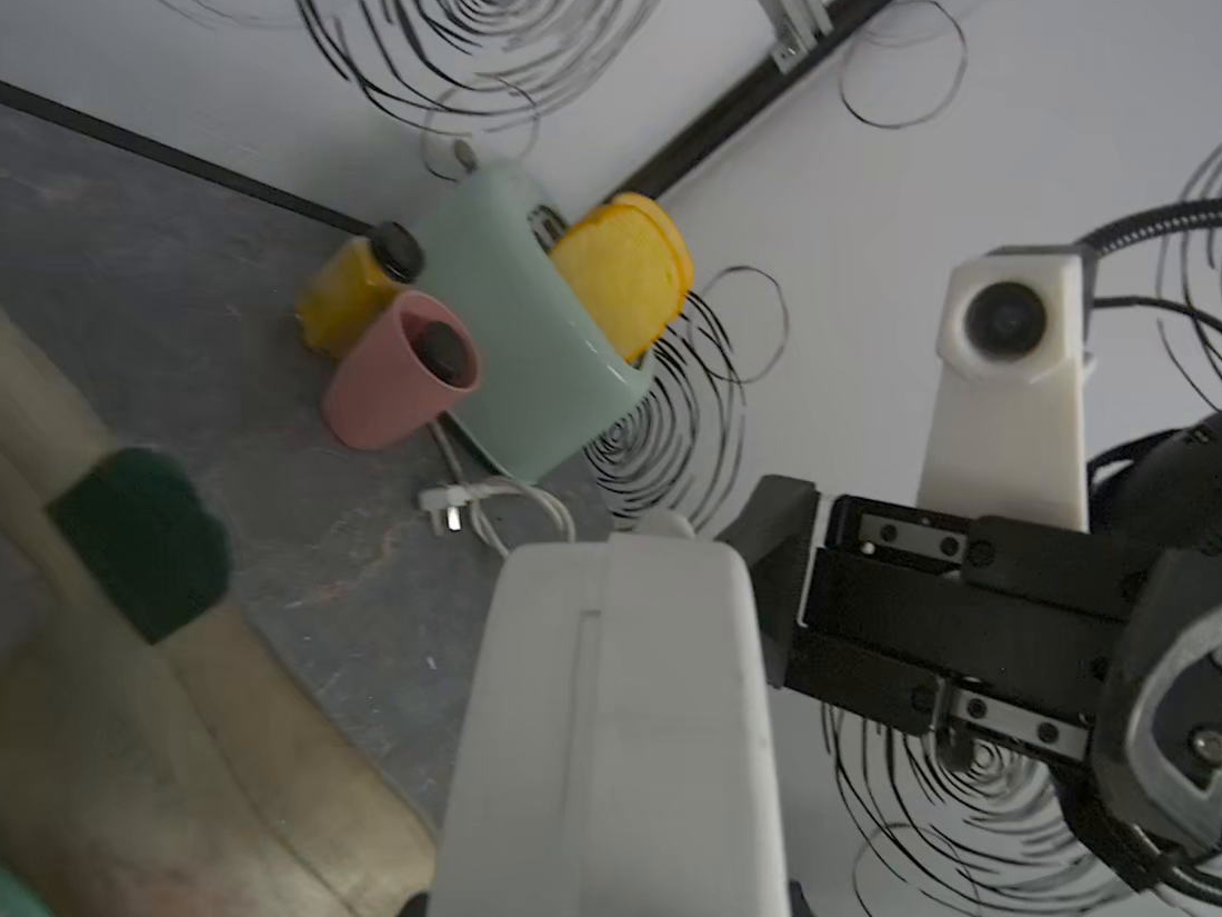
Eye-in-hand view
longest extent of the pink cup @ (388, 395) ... 12.1 centimeters
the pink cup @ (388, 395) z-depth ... 52.2 centimeters
